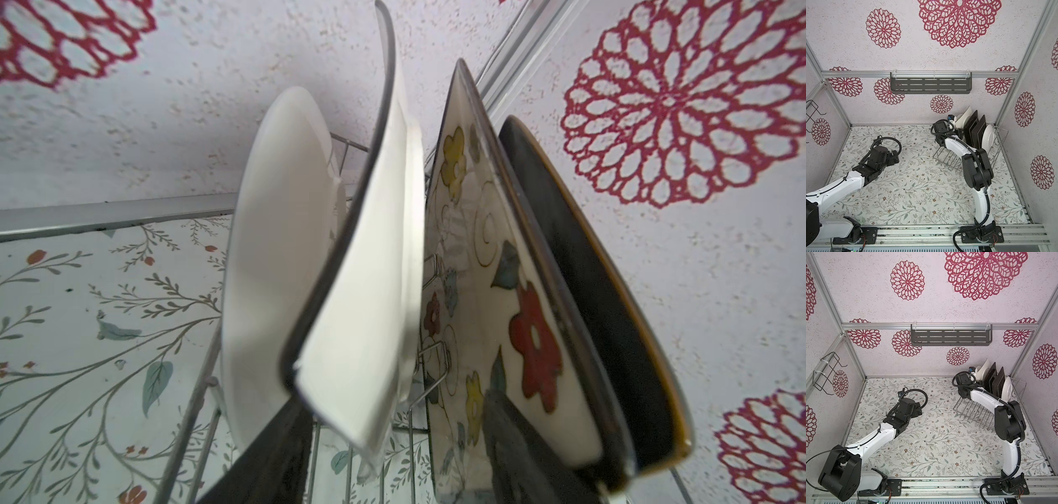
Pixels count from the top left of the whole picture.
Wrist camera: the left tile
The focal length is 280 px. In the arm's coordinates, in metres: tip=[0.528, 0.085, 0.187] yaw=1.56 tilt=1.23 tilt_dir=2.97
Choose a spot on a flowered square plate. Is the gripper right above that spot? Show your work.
Flowered square plate: pixel (492, 279)
Spot straight below the gripper: (397, 407)
Offset right in the image ≈ 0.044 m
Offset up in the image ≈ 0.052 m
Image right, in the arm's axes = (cos(yaw), sin(yaw)) = (cos(1.56), sin(1.56)) = (0.011, 1.000)
Image up, in the arm's axes = (-sin(yaw), cos(yaw)) = (-1.000, 0.011)
Move = offset right × image right + offset up × image up = 0.044 × (0.011, 1.000) + 0.052 × (-1.000, 0.011) = (-0.052, 0.045) m
New position = tip + move = (0.528, 0.085) + (-0.052, 0.045) = (0.476, 0.130) m
Distance to move = √((-0.052)² + 0.045²) = 0.069 m
Lined up (within 0.02 m)? 0.069 ≥ 0.02, so no
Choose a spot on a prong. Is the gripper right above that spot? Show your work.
Prong: pixel (438, 349)
Spot straight below the gripper: (397, 407)
Offset right in the image ≈ 0.082 m
Offset up in the image ≈ 0.072 m
Image right, in the arm's axes = (cos(yaw), sin(yaw)) = (cos(1.56), sin(1.56)) = (0.011, 1.000)
Image up, in the arm's axes = (-sin(yaw), cos(yaw)) = (-1.000, 0.011)
Move = offset right × image right + offset up × image up = 0.082 × (0.011, 1.000) + 0.072 × (-1.000, 0.011) = (-0.071, 0.083) m
New position = tip + move = (0.528, 0.085) + (-0.071, 0.083) = (0.457, 0.168) m
Distance to move = √((-0.071)² + 0.083²) = 0.109 m
Lined up (within 0.02 m)? 0.109 ≥ 0.02, so no
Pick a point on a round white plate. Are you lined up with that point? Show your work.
Round white plate: pixel (270, 262)
Spot straight below the gripper: (397, 407)
Offset right in the image ≈ -0.051 m
Offset up in the image ≈ 0.040 m
Image right, in the arm's axes = (cos(yaw), sin(yaw)) = (cos(1.56), sin(1.56)) = (0.011, 1.000)
Image up, in the arm's axes = (-sin(yaw), cos(yaw)) = (-1.000, 0.011)
Move = offset right × image right + offset up × image up = -0.051 × (0.011, 1.000) + 0.040 × (-1.000, 0.011) = (-0.041, -0.051) m
New position = tip + move = (0.528, 0.085) + (-0.041, -0.051) = (0.487, 0.034) m
Distance to move = √((-0.041)² + (-0.051)²) = 0.065 m
Lined up (within 0.02 m)? 0.065 ≥ 0.02, so no
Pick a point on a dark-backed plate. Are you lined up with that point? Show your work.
Dark-backed plate: pixel (609, 306)
Spot straight below the gripper: (397, 407)
Offset right in the image ≈ 0.078 m
Offset up in the image ≈ 0.033 m
Image right, in the arm's axes = (cos(yaw), sin(yaw)) = (cos(1.56), sin(1.56)) = (0.011, 1.000)
Image up, in the arm's axes = (-sin(yaw), cos(yaw)) = (-1.000, 0.011)
Move = offset right × image right + offset up × image up = 0.078 × (0.011, 1.000) + 0.033 × (-1.000, 0.011) = (-0.032, 0.078) m
New position = tip + move = (0.528, 0.085) + (-0.032, 0.078) = (0.496, 0.163) m
Distance to move = √((-0.032)² + 0.078²) = 0.084 m
Lined up (within 0.02 m)? 0.084 ≥ 0.02, so no
